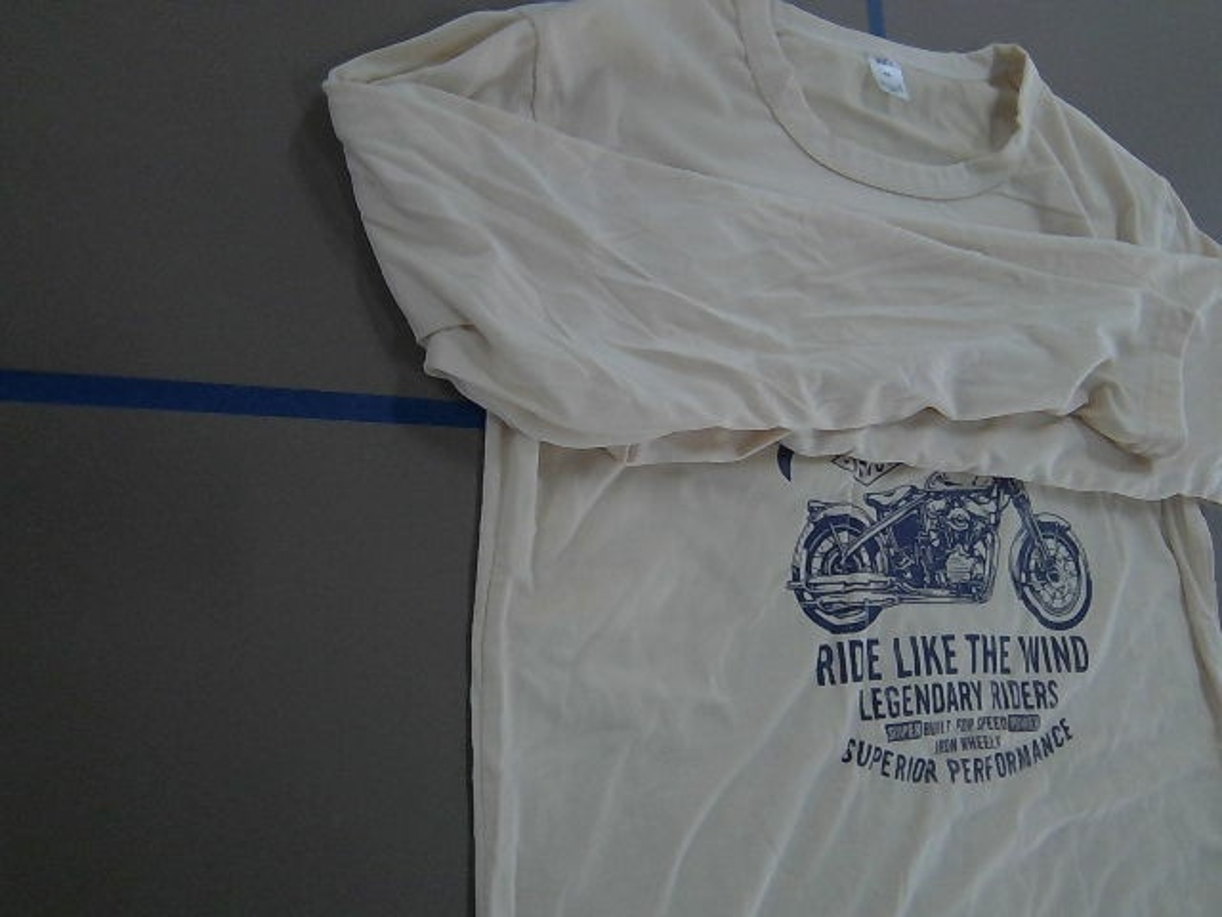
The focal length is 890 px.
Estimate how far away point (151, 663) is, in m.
0.270
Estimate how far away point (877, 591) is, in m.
0.383
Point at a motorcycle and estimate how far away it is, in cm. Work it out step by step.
Position in the image: (913, 545)
Edges: (938, 472), (939, 602)
Size in pixels = √((939 − 938)² + (602 − 472)²) = 130 px
Actual size ≈ 5.9 cm
Distance from the camera = focal length × actual size / size in pixels = 890 × 5.9 / 130 = 40.4 cm
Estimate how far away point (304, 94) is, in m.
0.325
